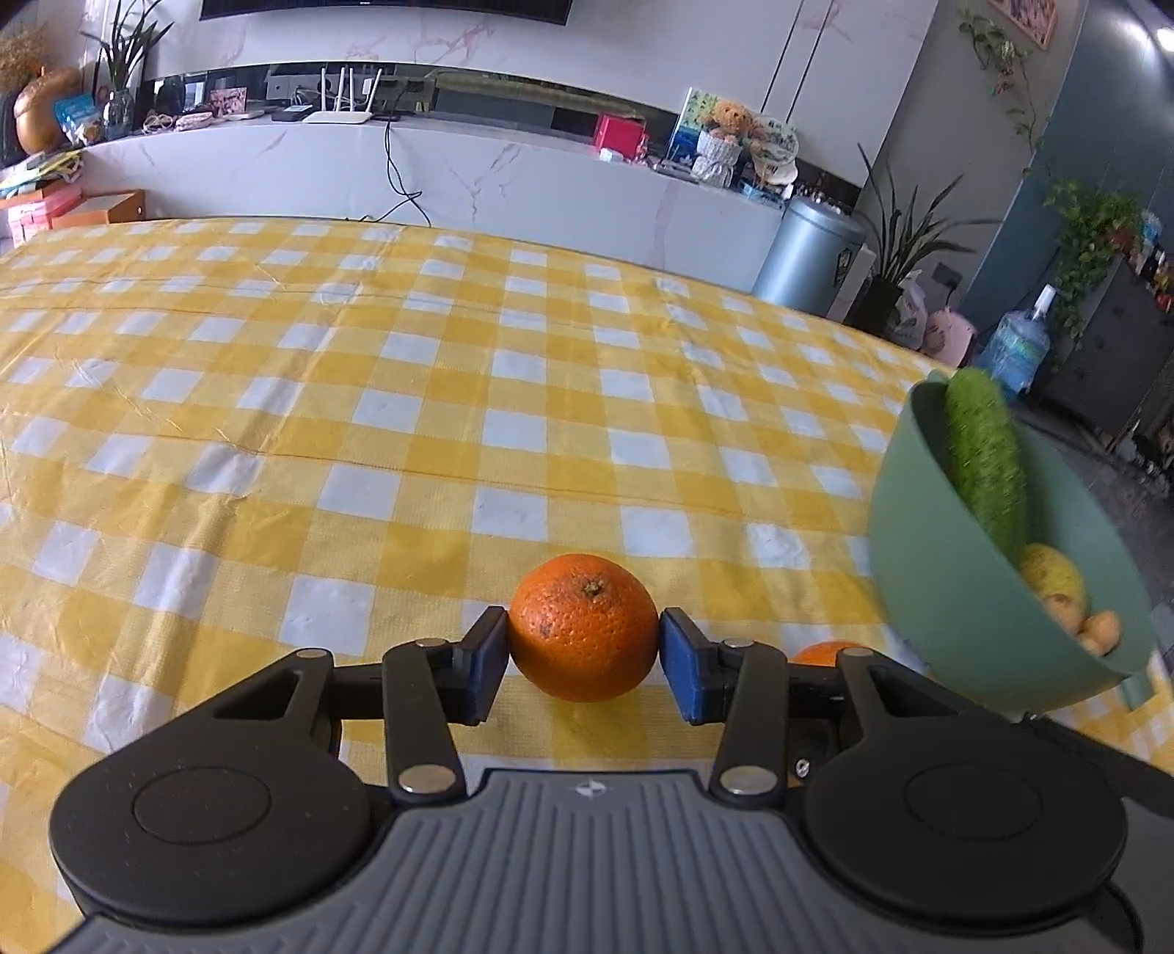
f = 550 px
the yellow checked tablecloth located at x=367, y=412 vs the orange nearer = orange
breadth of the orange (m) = 0.040
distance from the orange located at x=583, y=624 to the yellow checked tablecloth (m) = 0.168
